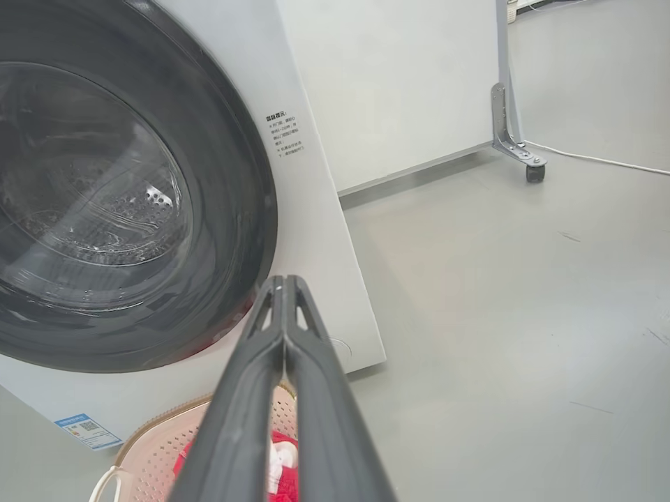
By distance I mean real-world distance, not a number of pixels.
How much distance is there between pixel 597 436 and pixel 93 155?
73.9 cm

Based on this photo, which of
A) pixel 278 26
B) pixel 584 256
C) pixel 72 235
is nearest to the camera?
pixel 278 26

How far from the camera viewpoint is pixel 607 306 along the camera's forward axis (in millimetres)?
631

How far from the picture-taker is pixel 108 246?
0.447 meters

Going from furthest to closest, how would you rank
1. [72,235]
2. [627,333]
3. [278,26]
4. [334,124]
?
[334,124], [627,333], [72,235], [278,26]

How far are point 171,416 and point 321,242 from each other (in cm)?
36.0

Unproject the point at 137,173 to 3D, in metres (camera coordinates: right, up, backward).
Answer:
(-0.242, 0.097, -0.407)

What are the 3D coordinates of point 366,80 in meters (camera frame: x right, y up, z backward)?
(0.081, 0.459, -0.975)

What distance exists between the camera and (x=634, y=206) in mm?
817

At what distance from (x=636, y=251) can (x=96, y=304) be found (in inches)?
37.91

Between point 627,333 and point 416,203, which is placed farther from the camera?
point 416,203

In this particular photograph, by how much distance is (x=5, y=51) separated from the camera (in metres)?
0.287

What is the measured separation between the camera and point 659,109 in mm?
1116

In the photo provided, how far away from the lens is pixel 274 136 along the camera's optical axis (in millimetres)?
390

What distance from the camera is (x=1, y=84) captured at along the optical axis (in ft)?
1.015

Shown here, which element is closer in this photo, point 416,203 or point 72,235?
point 72,235

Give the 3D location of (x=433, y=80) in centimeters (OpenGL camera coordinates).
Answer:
(26.6, 46.3, -100.1)

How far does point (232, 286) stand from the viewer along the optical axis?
43.5 cm

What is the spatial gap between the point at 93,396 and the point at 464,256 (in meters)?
0.828

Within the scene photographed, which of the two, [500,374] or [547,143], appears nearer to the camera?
[500,374]

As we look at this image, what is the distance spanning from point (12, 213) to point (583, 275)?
37.38 inches

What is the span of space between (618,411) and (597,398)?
0.028 meters

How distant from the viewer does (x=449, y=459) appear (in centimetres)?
49.2
